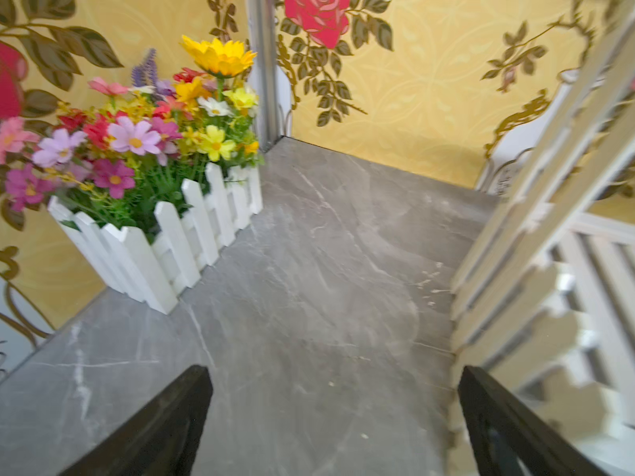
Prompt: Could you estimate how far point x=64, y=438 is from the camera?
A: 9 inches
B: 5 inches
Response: A: 9 inches

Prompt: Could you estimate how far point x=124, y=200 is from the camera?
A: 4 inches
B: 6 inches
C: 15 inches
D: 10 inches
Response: D: 10 inches

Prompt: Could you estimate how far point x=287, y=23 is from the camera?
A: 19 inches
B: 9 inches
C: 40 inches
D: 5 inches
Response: A: 19 inches

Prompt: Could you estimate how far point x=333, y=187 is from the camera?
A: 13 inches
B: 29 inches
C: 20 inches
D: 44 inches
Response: C: 20 inches

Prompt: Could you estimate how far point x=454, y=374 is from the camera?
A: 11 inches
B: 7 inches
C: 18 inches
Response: A: 11 inches

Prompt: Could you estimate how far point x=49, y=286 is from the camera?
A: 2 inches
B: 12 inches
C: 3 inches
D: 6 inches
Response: B: 12 inches

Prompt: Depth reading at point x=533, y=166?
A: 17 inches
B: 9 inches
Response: B: 9 inches

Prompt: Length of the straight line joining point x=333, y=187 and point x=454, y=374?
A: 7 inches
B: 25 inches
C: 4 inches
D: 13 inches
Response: D: 13 inches

